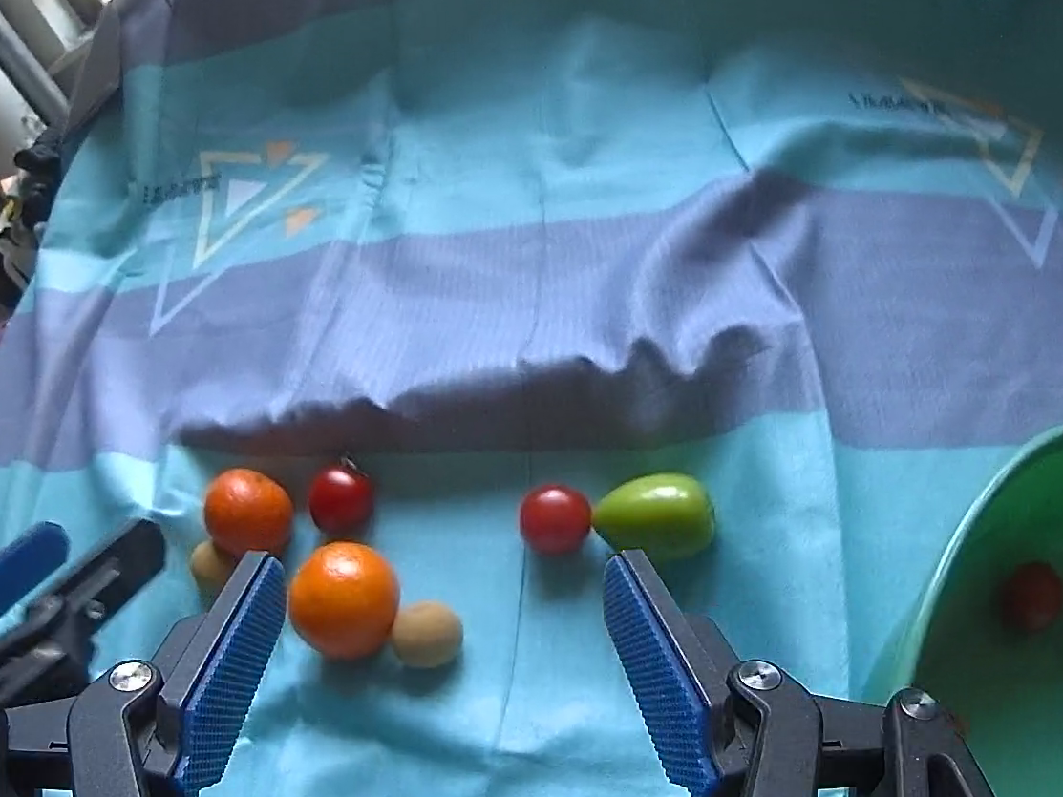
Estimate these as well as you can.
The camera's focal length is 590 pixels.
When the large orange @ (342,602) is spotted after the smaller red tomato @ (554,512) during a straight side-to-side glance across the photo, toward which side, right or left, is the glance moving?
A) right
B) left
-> B)
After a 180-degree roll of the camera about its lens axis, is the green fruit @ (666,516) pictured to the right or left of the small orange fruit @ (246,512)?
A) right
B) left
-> B)
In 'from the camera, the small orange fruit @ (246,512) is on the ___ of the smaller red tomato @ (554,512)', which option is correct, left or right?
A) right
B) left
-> B)
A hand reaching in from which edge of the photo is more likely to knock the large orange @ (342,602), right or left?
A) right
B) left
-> B)
